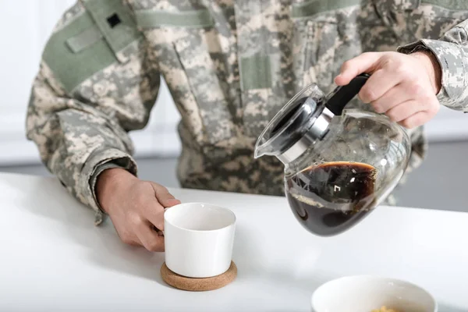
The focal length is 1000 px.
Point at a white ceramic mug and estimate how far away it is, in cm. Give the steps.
Location: (198, 239)
Endpoints: (196, 203), (200, 277)
Apparent size = √((200 − 196)² + (277 − 203)²) = 74 px
True size ≈ 9.1 cm
Distance = focal length × true size ÷ apparent size = 1000 × 9.1 ÷ 74 = 123.0 cm
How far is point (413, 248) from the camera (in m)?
1.333
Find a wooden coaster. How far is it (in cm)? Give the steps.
Location: (198, 281)
Endpoints: (163, 280), (235, 278)
Apparent size = √((235 − 163)² + (280 − 278)²) = 72 px
True size ≈ 8.8 cm
Distance = focal length × true size ÷ apparent size = 1000 × 8.8 ÷ 72 = 122.2 cm
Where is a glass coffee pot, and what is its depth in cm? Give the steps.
Location: (335, 157)
Endpoints: (302, 90), (363, 216)
Apparent size = √((363 − 302)² + (216 − 90)²) = 140 px
True size ≈ 16.2 cm
Distance = focal length × true size ÷ apparent size = 1000 × 16.2 ÷ 140 = 115.7 cm
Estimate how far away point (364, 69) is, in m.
1.210
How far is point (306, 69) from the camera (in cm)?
163.9
